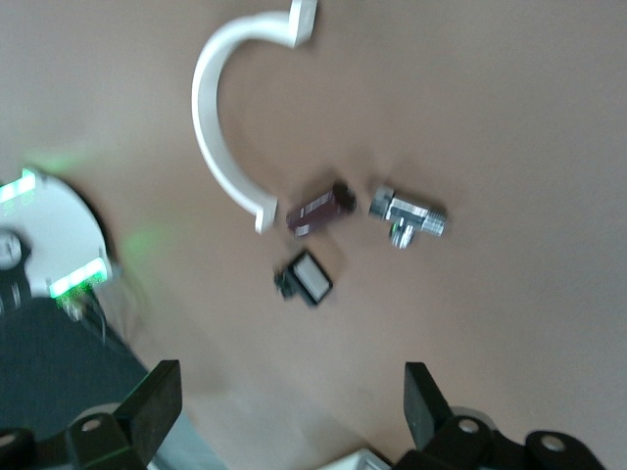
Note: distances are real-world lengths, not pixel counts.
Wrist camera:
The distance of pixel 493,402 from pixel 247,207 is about 31 cm.
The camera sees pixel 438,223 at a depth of 29 cm.
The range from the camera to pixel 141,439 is 12 cm.
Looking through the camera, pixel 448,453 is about 9 cm away.
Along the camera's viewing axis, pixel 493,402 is 38 cm out.
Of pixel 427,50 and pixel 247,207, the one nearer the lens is pixel 427,50.
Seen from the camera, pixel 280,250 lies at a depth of 40 cm.
